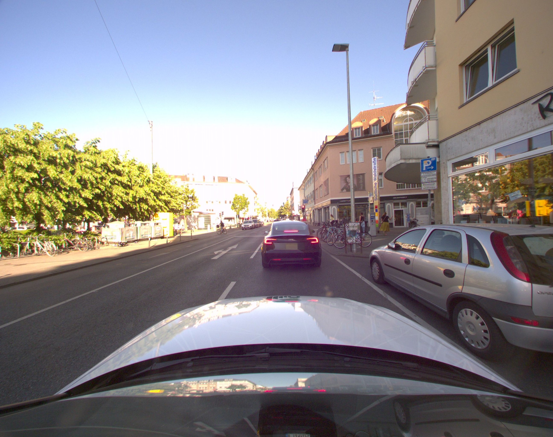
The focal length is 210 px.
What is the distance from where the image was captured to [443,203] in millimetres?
8473

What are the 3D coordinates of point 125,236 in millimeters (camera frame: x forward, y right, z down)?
(14530, -10866, 1363)

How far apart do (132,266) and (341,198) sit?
77.6 ft

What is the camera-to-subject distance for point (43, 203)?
10.1 meters

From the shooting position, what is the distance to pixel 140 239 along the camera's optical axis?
1602 centimetres

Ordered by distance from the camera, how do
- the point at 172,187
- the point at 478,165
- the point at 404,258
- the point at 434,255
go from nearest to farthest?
the point at 434,255
the point at 404,258
the point at 478,165
the point at 172,187

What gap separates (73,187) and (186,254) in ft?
27.3

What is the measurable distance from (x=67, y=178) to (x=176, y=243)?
6949mm

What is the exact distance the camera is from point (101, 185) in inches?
525

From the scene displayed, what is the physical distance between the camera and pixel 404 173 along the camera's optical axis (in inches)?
441

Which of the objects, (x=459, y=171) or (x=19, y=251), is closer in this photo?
(x=459, y=171)

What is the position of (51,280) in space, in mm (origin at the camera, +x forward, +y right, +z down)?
(6268, -6934, 1879)

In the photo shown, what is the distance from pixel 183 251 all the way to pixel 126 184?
28.5 feet

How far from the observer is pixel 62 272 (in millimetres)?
7304

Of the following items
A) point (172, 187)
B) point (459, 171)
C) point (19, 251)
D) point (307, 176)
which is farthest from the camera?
point (307, 176)

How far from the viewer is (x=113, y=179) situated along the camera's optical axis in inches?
569

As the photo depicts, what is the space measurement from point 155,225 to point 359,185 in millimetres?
22793

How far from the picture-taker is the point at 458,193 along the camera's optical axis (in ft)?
26.7

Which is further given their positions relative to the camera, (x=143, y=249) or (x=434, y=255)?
(x=143, y=249)

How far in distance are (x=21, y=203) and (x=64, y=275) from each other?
613 centimetres

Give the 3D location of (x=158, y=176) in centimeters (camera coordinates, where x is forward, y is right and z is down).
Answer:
(1999, -1175, -390)

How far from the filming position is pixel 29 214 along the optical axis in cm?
1026

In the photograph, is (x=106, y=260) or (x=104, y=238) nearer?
(x=106, y=260)
